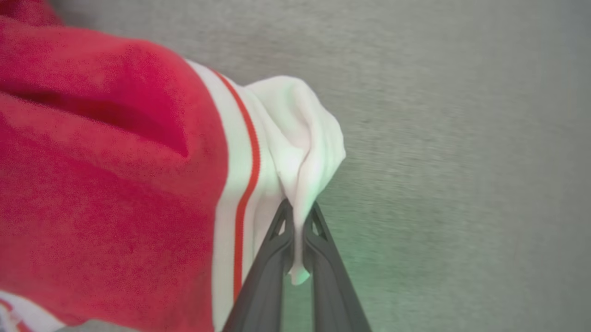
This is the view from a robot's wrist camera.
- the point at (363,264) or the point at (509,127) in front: the point at (363,264)
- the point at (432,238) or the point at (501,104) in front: the point at (432,238)
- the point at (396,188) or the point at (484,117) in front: the point at (396,188)
